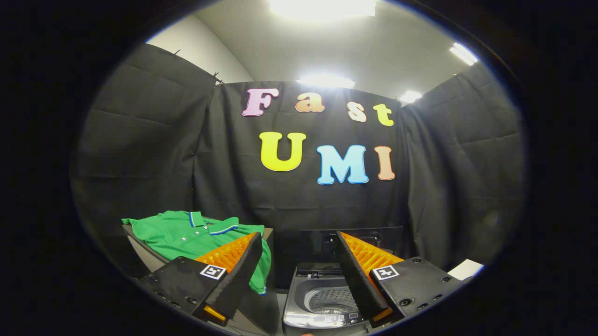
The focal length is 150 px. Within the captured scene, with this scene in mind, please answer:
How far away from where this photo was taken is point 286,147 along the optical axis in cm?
108.2

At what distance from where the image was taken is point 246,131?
3.414 feet

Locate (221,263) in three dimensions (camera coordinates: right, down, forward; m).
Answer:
(-0.057, 0.072, 0.078)

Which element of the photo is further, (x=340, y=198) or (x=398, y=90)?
(x=398, y=90)

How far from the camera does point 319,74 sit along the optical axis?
2353mm

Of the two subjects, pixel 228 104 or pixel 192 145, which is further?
pixel 228 104

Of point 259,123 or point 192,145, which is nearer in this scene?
point 192,145

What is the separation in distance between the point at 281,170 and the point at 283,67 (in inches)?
99.78

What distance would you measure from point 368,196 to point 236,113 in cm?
124.3

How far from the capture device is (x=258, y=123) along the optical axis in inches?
42.44

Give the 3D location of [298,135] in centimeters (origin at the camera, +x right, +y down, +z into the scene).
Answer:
(-3.3, -33.2, 110.2)

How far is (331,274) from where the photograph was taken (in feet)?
1.474

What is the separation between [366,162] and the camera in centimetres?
107.7

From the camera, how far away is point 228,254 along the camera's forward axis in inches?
3.68

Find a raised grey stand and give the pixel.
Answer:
(140, 247)

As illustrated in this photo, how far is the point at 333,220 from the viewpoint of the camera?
3.301 ft

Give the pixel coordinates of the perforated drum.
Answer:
(331, 299)

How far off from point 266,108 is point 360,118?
77.6 cm

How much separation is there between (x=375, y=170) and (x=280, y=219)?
31.57 inches

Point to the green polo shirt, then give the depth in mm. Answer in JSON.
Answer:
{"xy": [186, 233], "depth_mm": 268}
